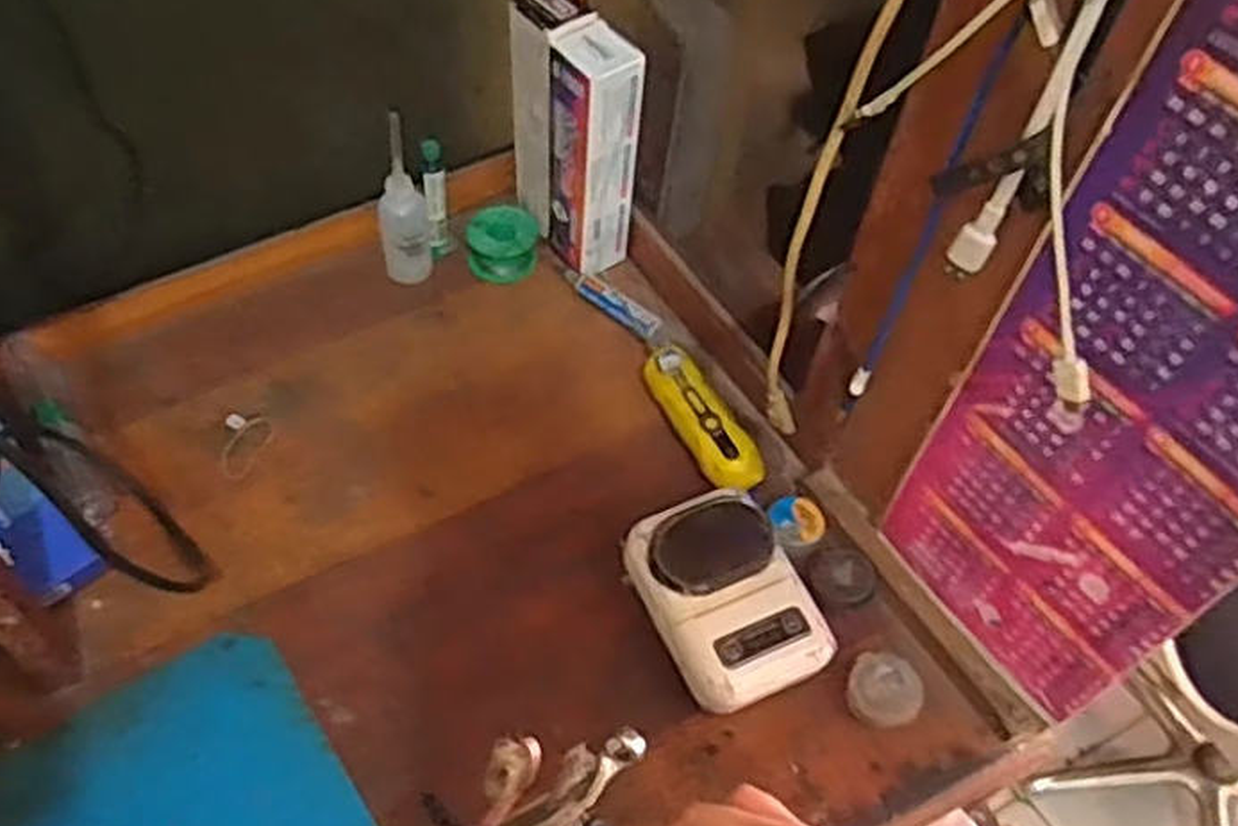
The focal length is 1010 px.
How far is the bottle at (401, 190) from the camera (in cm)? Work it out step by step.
Opposite edges: (389, 112), (415, 284)
True size ≈ 12.5 cm
Size in the image = √((415 − 389)² + (284 − 112)²) = 174 px
Depth = focal length × true size ÷ size in the image = 1010 × 12.5 ÷ 174 = 72.6 cm
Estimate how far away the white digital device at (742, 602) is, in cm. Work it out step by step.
Opposite edges: (671, 506), (776, 695)
True size ≈ 12.5 cm
Size in the image = √((776 − 671)² + (695 − 506)²) = 216 px
Depth = focal length × true size ÷ size in the image = 1010 × 12.5 ÷ 216 = 58.4 cm
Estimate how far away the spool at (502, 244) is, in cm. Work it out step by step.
Opposite edges: (503, 203), (503, 285)
True size ≈ 6.2 cm
Size in the image = 285 − 203 = 82 px
Depth = focal length × true size ÷ size in the image = 1010 × 6.2 ÷ 82 = 76.4 cm
